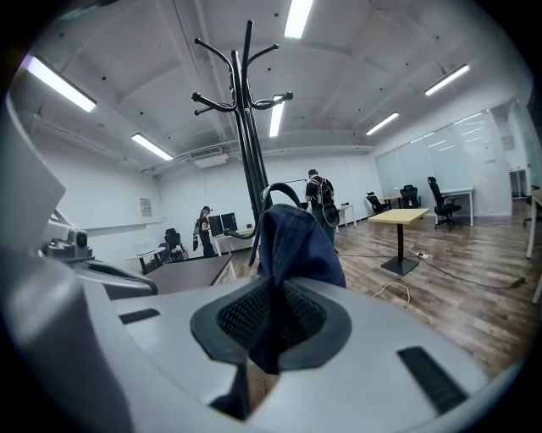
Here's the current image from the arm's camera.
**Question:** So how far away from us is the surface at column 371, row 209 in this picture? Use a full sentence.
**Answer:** The depth of the surface at column 371, row 209 is 156.2 in.

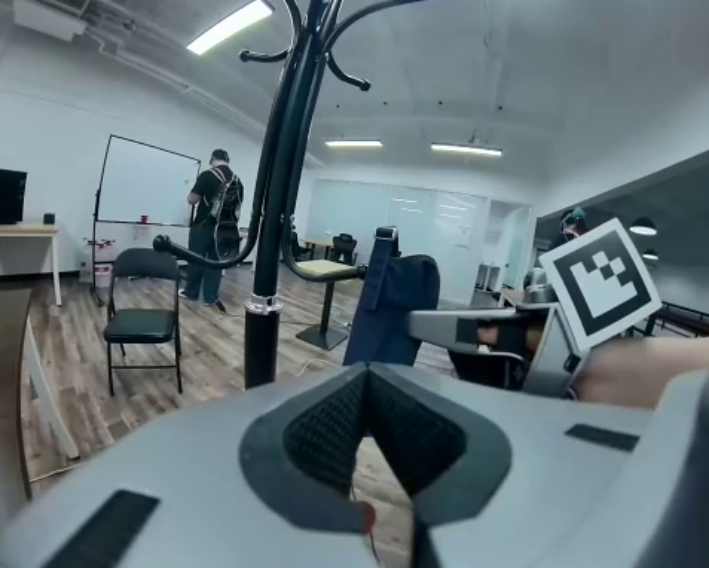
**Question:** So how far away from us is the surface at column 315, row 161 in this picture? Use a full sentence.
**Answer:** The depth of the surface at column 315, row 161 is 187.0 in.

